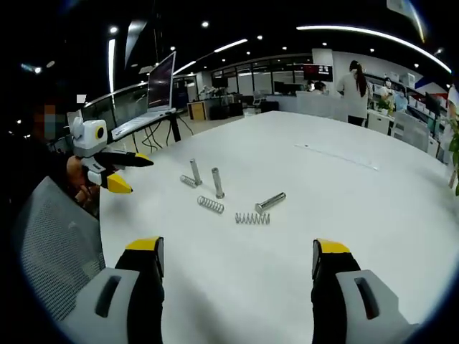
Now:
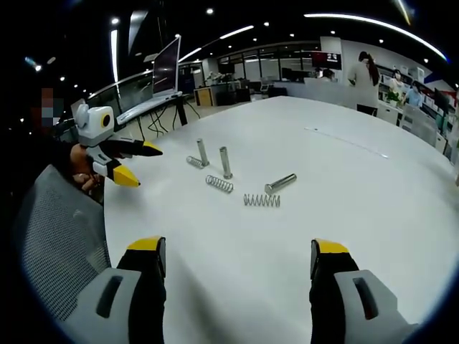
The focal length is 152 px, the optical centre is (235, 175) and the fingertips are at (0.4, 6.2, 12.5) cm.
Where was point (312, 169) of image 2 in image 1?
[301, 186]
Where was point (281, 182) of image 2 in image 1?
[270, 201]
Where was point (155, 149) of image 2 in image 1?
[148, 160]
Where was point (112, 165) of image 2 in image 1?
[106, 174]
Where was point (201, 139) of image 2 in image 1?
[194, 159]
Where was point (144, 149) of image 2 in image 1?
[136, 159]
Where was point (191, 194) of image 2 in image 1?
[184, 212]
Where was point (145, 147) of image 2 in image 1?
[138, 158]
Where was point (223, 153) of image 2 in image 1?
[215, 174]
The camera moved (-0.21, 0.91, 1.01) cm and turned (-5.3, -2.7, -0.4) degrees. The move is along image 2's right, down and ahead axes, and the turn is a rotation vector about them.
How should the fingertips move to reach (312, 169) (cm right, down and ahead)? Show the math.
In image 1: (301, 186)
Lens distortion: small
Corrected for the turn = (301, 186) rotated by (5.3, 2.7, 0.4) degrees = (309, 172)
Disparity in x = 309 - 312 = -3 px, too small to triangulate
Depth by eye ≈ 26.0 cm
Right of the camera ≈ 14.5 cm
Down from the camera ≈ -1.1 cm
From the fingertips = (right, down, depth) - fingertips = (14.5, -1.1, 26.0) - (0.4, 6.2, 12.5) = (14.1, -7.3, 13.5) cm
Between the fingers? no
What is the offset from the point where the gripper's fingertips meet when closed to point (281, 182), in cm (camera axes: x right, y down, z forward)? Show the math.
In image 1: (270, 201)
Lens distortion: small
Corrected for the turn = (270, 201) rotated by (5.3, 2.7, 0.4) degrees = (277, 187)
Disparity in y = 187 - 182 = 5 px, too small to triangulate
Depth by eye ≈ 23.2 cm
Right of the camera ≈ 7.2 cm
Down from the camera ≈ 1.2 cm
From the fingertips = (right, down, depth) - fingertips = (7.2, 1.2, 23.2) - (0.4, 6.2, 12.5) = (6.8, -5.0, 10.7) cm
Between the fingers? no
